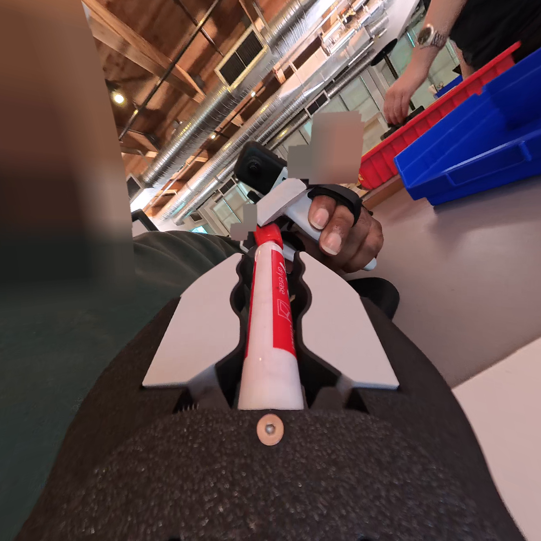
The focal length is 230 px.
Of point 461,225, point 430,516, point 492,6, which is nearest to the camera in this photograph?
point 430,516

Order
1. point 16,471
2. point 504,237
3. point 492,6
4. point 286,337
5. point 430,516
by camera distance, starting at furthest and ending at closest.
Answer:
point 492,6 > point 504,237 > point 16,471 > point 286,337 > point 430,516

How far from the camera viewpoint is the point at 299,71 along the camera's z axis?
4.43m

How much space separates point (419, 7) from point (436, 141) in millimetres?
6346

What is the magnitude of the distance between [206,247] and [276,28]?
147.77 inches

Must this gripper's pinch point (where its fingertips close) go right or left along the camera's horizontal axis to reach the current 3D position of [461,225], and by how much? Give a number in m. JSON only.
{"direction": "right", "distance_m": 0.229}

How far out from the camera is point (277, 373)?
63 millimetres

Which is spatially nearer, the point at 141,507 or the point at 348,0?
the point at 141,507

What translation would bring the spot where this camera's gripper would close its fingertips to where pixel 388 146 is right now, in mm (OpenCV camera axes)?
(338, -347, 506)

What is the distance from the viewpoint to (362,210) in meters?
0.21

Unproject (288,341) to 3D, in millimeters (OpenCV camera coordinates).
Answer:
(6, 23, 74)

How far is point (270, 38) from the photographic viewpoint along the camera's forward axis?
9.220 ft

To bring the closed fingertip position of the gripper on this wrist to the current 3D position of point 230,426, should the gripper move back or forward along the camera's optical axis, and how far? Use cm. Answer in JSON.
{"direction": "back", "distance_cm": 9.4}

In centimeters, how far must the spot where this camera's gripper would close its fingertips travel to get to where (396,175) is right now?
70.3

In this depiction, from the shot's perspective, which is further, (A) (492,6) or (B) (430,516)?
(A) (492,6)

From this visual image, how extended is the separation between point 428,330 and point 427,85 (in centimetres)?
662.0

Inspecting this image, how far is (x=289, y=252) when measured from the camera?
0.19 meters

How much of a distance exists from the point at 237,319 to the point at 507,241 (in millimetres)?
257

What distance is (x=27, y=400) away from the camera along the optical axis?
5.96 inches

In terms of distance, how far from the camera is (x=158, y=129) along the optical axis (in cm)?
386.1

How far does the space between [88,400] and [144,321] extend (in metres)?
0.20

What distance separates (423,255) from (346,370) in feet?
0.86

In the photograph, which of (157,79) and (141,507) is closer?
(141,507)

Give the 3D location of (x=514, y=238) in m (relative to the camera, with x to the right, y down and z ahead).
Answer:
(0.214, -0.028, 0.199)

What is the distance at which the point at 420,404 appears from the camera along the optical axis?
58mm

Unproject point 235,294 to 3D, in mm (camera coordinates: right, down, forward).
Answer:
(-15, 10, 98)

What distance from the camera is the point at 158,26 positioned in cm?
263.1
